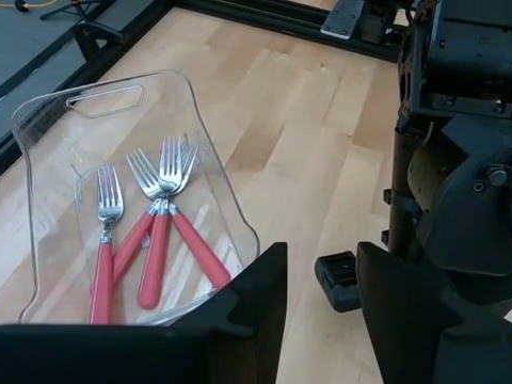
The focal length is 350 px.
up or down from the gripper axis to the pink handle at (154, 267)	Down.
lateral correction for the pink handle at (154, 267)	Left 14.7cm.
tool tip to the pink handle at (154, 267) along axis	20.6cm.
